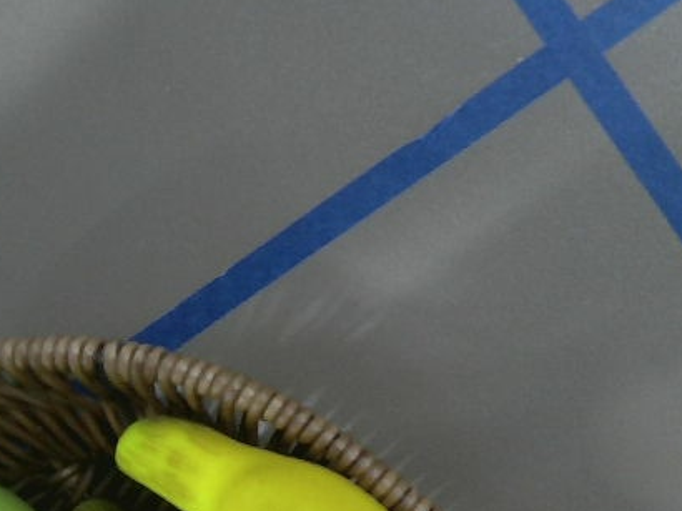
camera to point (659, 9) distance pls
(in inches) Round it. Say it as you would aloud.

Seven inches.

So which is further, point (59, 24) or point (170, 471)?

Point (59, 24).

Distance of point (504, 80) from the lens in inches? Round it. Say it as you would aloud.

Eight inches.

Straight-line distance, point (659, 9) to point (148, 303) in inches? Round it. Say it as you would aloud.

Six inches.

i need the depth for point (468, 122)
(in inches) Round it. Say it as you would aloud.

Eight inches.

